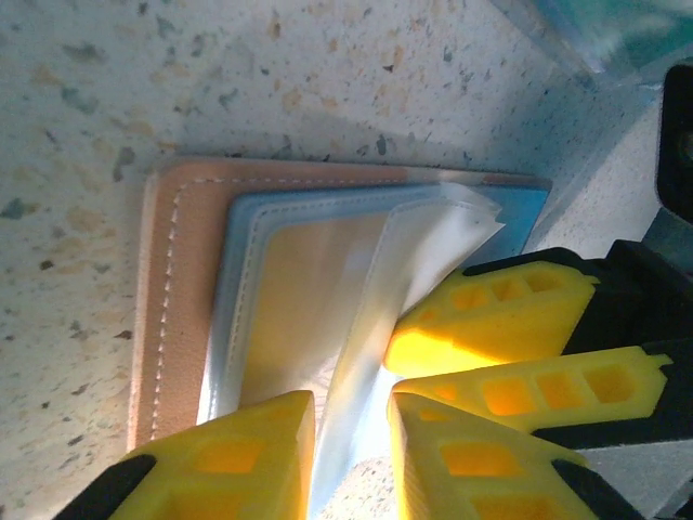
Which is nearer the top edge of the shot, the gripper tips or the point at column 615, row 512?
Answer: The gripper tips.
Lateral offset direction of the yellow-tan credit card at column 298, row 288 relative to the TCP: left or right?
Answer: Left.
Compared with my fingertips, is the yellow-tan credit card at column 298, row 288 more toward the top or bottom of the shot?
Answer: Top.
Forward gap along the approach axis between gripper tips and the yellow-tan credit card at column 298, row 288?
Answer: 0.007 metres.
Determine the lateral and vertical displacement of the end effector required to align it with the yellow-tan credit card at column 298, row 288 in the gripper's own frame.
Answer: Left 0.011 metres / up 0.028 metres.
